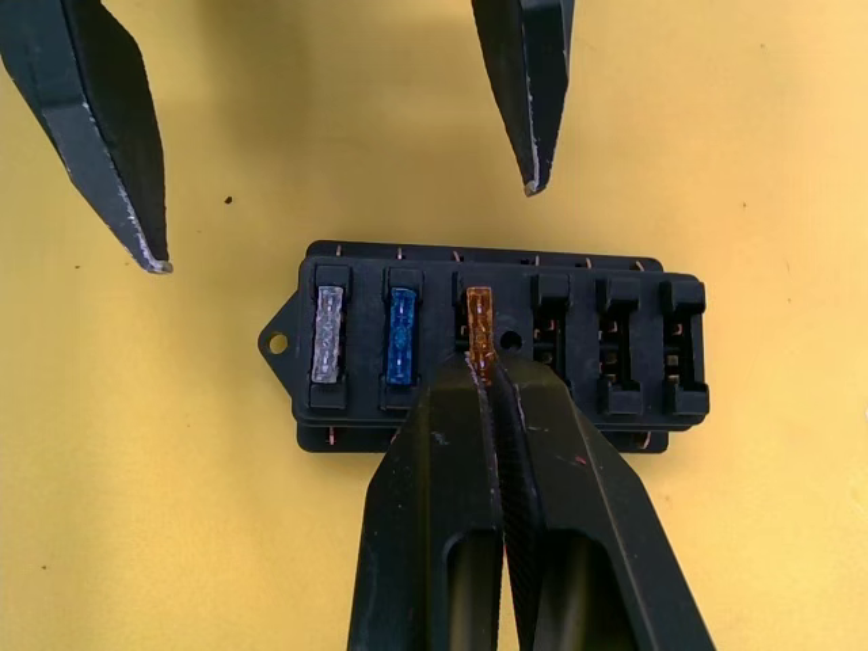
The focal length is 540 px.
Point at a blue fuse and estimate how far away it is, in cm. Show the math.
Pixel: (402, 334)
Edge pixels: (399, 386), (403, 288)
Size in the image = √((403 − 399)² + (386 − 288)²) = 98 px
Actual size ≈ 2.0 cm
Distance = focal length × actual size ÷ size in the image = 540 × 2.0 ÷ 98 = 11.0 cm
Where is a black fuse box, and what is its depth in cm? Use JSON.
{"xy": [617, 357], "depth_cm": 12.1}
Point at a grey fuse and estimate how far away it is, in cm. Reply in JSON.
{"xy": [327, 334], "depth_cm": 10.9}
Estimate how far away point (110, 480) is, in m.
0.12
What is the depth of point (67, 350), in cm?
12.7
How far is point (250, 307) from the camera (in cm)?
13.3
